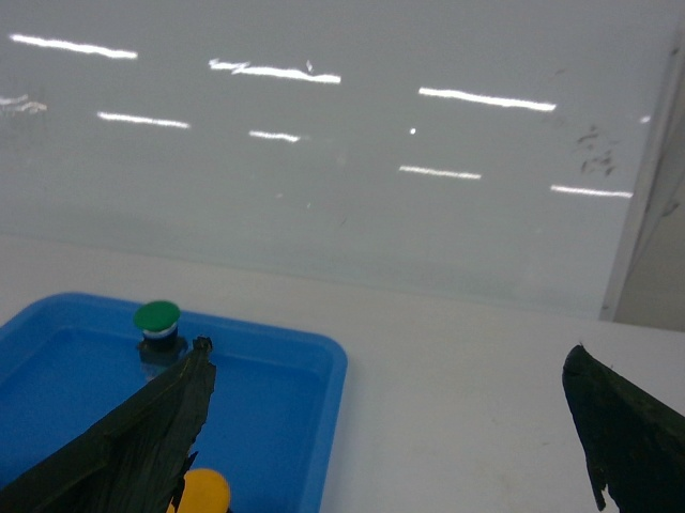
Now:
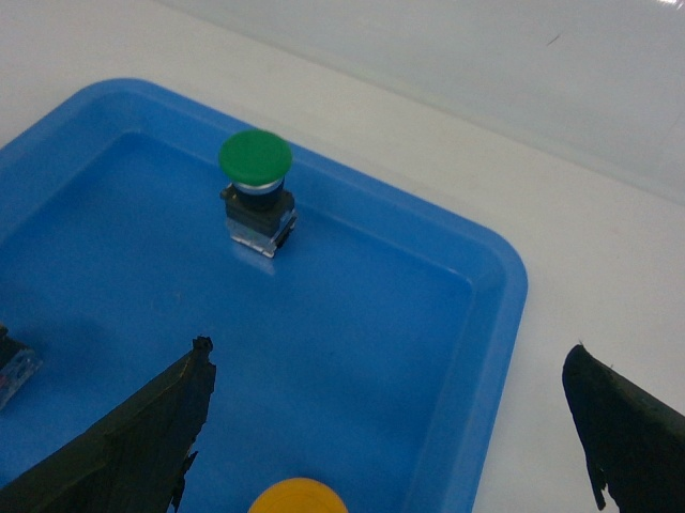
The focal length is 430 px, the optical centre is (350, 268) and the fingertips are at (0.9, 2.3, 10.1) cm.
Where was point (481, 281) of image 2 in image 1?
[320, 369]
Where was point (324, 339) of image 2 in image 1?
[219, 429]
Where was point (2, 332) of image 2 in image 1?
out of view
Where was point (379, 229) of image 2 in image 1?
[252, 353]
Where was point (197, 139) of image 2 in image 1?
[115, 322]
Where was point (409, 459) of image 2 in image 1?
[282, 491]
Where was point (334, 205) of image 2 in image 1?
[224, 346]
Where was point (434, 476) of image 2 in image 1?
[295, 490]
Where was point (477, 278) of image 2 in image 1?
[318, 368]
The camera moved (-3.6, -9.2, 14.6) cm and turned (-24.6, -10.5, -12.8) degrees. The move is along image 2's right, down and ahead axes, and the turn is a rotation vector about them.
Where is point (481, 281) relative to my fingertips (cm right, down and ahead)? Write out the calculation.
Same point in image 1: (320, 369)
Lens distortion: small
Corrected for the turn = (320, 369) rotated by (24.6, 10.5, 12.8) degrees = (399, 182)
Disparity in y = 182 - 281 = -99 px
Pixels from centre = 182 - 268 = -86 px
Depth = (focal length * move down - pixels from centre * move ahead) / disparity = (430 * (-9.2) - (-86) * 14.6) / (-99) = (-3956 - (-1255.6)) / (-99) = -2700.4 / (-99) = 27.3 cm
Right of the camera = (x - centre x) * depth / focal length = (481 - 350) * 27.3 / 430 = 8.3 cm
Down from the camera = (y - centre y) * depth / focal length = (281 - 268) * 27.3 / 430 = 0.8 cm
Offset = (right, down, depth) - fingertips = (8.3, 0.8, 27.3) - (0.9, 2.3, 10.1) = (7.4, -1.5, 17.2) cm
Would closing now pinch that exact spot? no
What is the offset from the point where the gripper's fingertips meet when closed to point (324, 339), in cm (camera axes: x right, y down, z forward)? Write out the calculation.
Same point in image 1: (219, 429)
Lens distortion: small
Corrected for the turn = (219, 429) rotated by (24.6, 10.5, 12.8) degrees = (297, 215)
Disparity in y = 215 - 339 = -124 px
Pixels from centre = 215 - 268 = -53 px
Depth = (focal length * move down - pixels from centre * move ahead) / disparity = (430 * (-9.2) - (-53) * 14.6) / (-124) = (-3956 - (-773.8)) / (-124) = -3182.2 / (-124) = 25.7 cm
Right of the camera = (x - centre x) * depth / focal length = (324 - 350) * 25.7 / 430 = -1.6 cm
Down from the camera = (y - centre y) * depth / focal length = (339 - 268) * 25.7 / 430 = 4.2 cm
Offset = (right, down, depth) - fingertips = (-1.6, 4.2, 25.7) - (0.9, 2.3, 10.1) = (-2.5, 1.9, 15.6) cm
Would closing now pinch that exact spot? no
